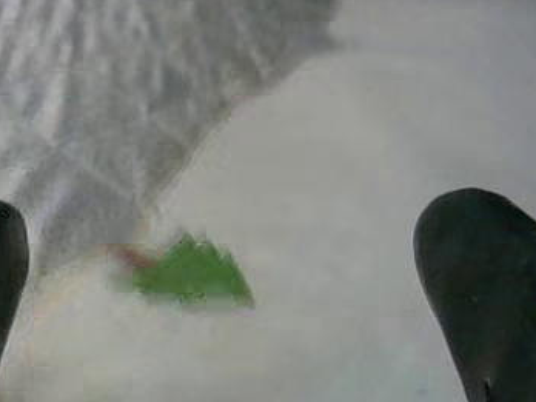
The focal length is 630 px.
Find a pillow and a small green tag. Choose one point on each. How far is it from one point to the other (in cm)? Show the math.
Pillow: at (428, 133), depth ≈ 27.0 cm
Small green tag: at (190, 271), depth ≈ 22.6 cm
Offset in the image plane ≈ 11.6 cm
Depth offset = 27.0 − 22.6 = 4.4 cm
Distance = √(offset in the image plane² + depth offset²) = √(11.6² + 4.4²) = 12.4 cm
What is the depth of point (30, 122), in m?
0.51
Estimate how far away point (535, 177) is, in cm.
24.4
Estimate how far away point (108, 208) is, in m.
0.45
